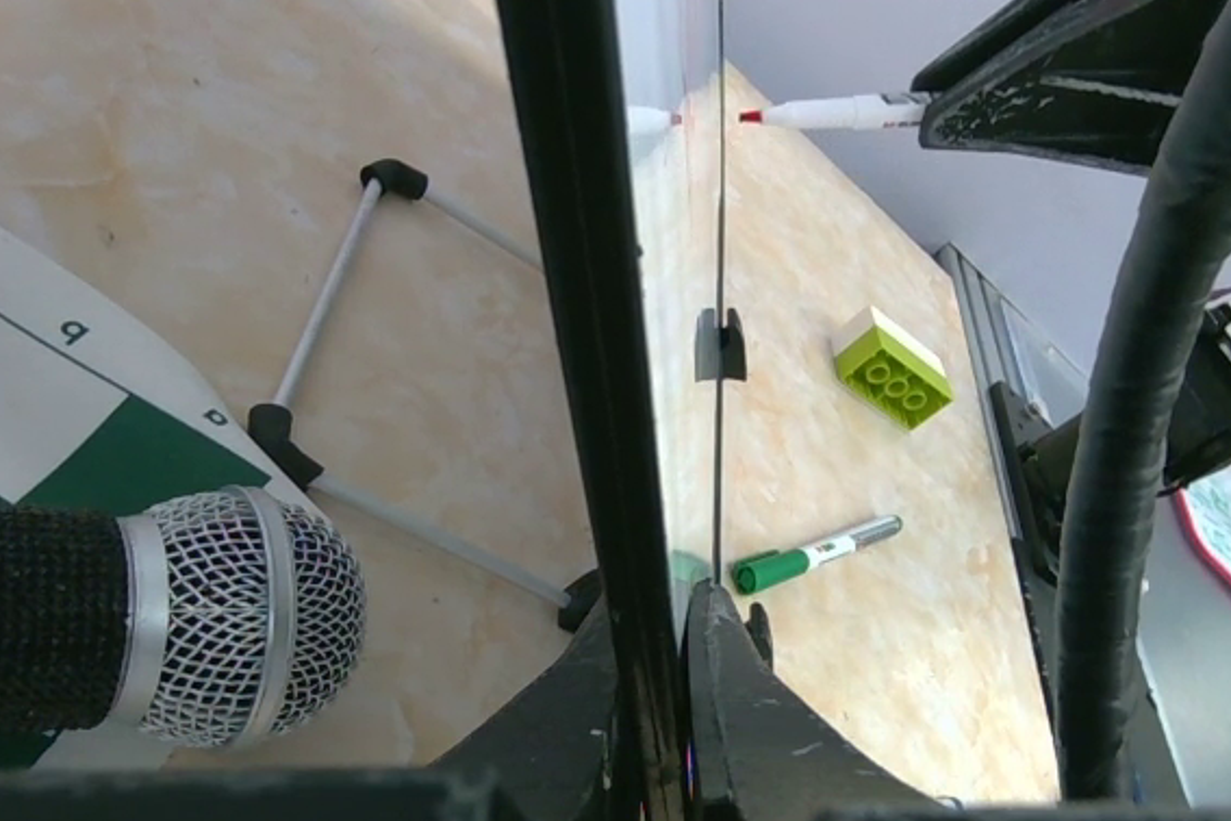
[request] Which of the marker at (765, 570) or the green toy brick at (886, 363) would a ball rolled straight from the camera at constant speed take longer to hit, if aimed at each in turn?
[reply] The green toy brick.
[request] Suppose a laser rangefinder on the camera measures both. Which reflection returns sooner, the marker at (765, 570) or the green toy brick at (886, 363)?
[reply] The marker.
